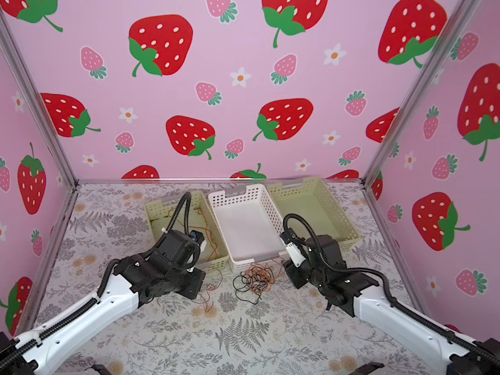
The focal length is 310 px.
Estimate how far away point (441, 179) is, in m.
0.882
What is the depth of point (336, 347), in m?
0.838
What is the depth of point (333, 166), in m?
1.230
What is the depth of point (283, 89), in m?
0.977
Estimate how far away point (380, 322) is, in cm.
54.9
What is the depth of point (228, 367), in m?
0.808
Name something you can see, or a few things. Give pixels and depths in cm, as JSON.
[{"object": "white perforated basket", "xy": [251, 232], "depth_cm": 114.0}]
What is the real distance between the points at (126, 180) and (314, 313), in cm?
84.0
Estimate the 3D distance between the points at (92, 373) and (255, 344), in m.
0.426
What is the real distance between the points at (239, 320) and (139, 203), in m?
0.557
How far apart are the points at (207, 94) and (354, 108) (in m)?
0.495
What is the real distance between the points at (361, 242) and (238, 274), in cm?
44.3
